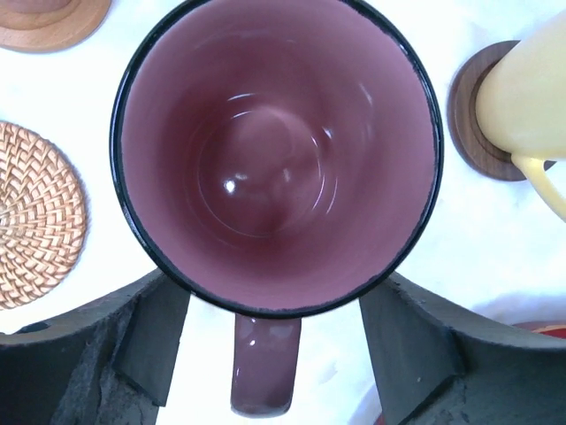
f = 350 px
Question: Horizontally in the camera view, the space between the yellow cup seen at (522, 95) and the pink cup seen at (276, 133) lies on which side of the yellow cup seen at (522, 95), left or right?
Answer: Left.

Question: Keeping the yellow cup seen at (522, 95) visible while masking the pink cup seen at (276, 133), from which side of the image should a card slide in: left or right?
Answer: Left.

